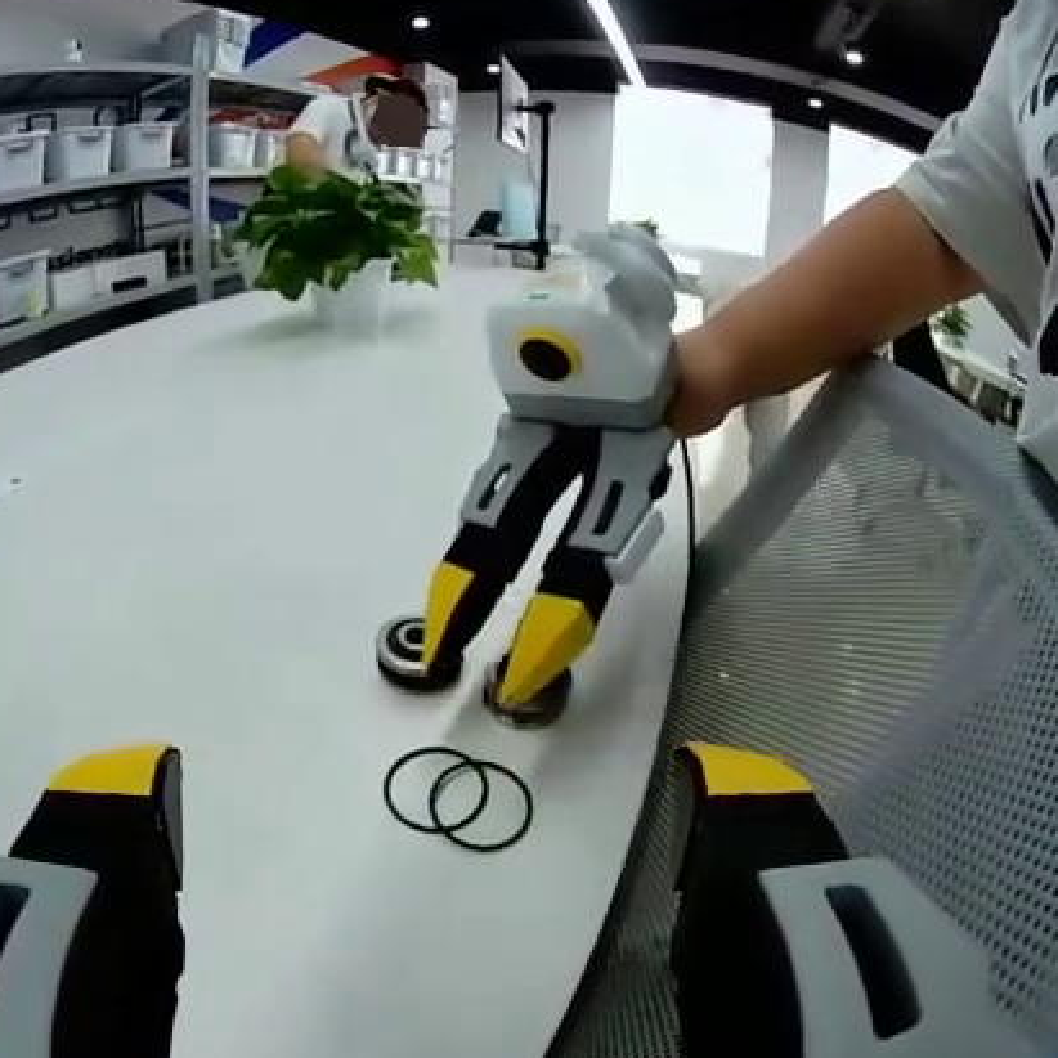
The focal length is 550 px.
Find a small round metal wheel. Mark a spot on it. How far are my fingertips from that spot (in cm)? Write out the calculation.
Where the fingertips would meet: at (466, 761), depth ~ 11.6 cm
Small round metal wheel: at (400, 637), depth ~ 26.7 cm
Ahead = object depth - fingertip depth = 26.7 - 11.6 = 15.1 cm
Right of the fingertips ~ -2.9 cm
Down from the fingertips ~ 0.7 cm
Total distance = sqrt(ahead**2 + right**2 + down**2) = sqrt(15.1**2 + (-2.9)**2 + 0.7**2) = 15.4 cm
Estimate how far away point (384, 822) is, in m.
0.199
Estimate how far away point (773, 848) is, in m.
0.062
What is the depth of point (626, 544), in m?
0.208
